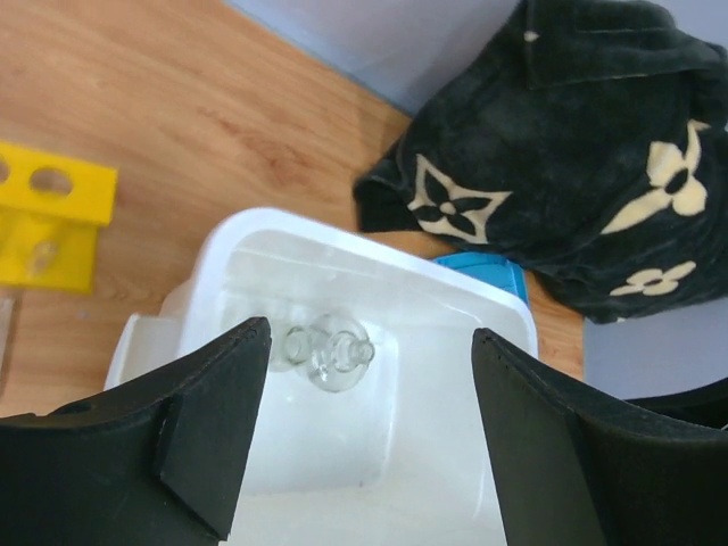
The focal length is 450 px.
<question>Camera-to-spot at x=545, y=291 range? [inches]</question>
<answer>Roughly 31.2 inches</answer>
<question>From the camera, how far is the spot at x=505, y=163? [inches]</question>
<answer>Roughly 19.1 inches</answer>
<question>The spot at x=655, y=385 — depth? [inches]</question>
<answer>Roughly 32.1 inches</answer>
<question>Compute the depth of the spot at x=630, y=255 in camera coordinates. [inches]</question>
<answer>Roughly 22.2 inches</answer>
